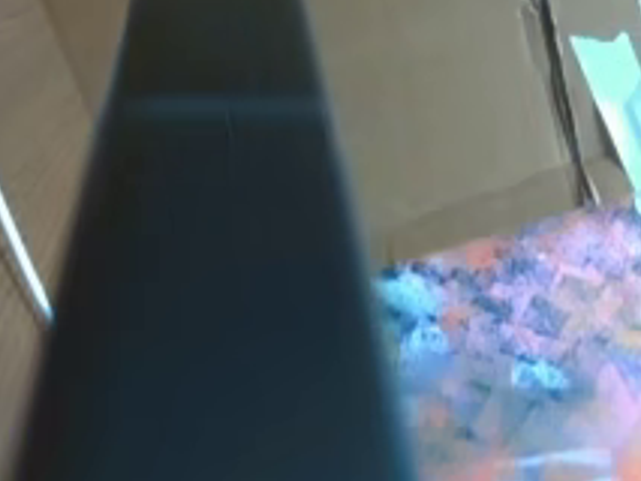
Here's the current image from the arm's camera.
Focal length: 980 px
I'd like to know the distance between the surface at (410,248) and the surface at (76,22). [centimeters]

39.9 cm

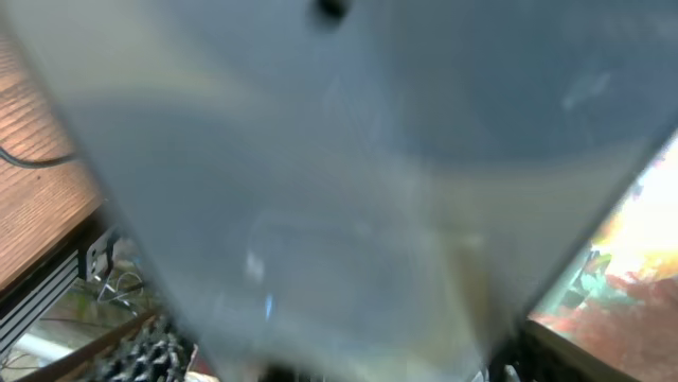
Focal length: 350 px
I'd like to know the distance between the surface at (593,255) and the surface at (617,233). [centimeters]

10.1 cm

